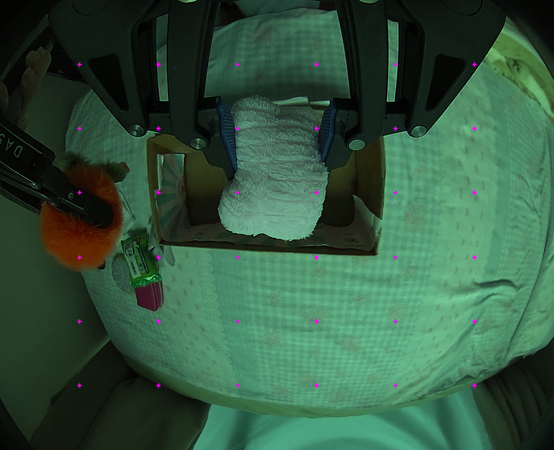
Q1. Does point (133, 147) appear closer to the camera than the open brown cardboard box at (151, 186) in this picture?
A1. nope

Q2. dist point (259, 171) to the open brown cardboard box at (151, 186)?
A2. roughly 0.262m

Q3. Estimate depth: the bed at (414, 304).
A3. roughly 0.359m

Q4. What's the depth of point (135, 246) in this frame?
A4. roughly 0.384m

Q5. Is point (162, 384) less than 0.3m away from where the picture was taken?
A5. nope

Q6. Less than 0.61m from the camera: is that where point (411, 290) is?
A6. yep

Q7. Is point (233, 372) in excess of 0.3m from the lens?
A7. yep

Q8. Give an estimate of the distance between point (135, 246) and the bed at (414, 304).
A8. roughly 0.597m

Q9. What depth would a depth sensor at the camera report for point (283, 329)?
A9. roughly 0.415m

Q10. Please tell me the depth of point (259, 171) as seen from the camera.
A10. roughly 0.093m

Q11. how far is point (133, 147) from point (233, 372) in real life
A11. roughly 0.604m

